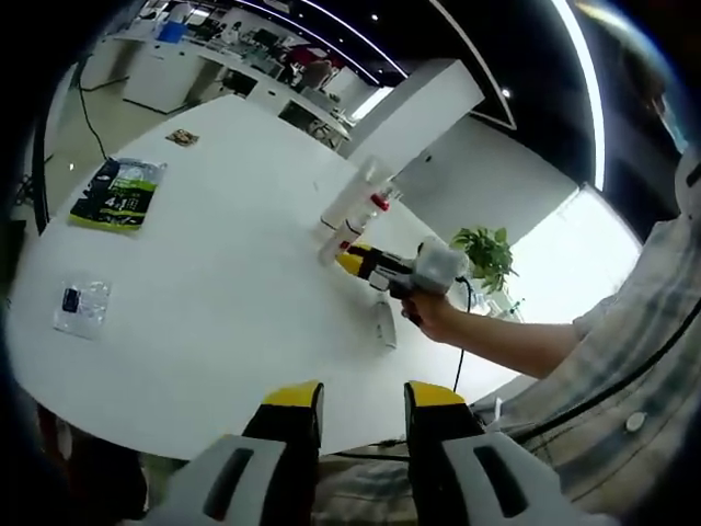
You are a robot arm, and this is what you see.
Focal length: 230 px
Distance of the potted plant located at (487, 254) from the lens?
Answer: around 39.6 inches
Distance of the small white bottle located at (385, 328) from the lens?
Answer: around 14.1 inches
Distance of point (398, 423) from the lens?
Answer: around 10.6 inches
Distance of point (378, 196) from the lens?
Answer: around 15.6 inches
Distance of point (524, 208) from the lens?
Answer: around 82.9 inches
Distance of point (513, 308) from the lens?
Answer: around 44.0 inches
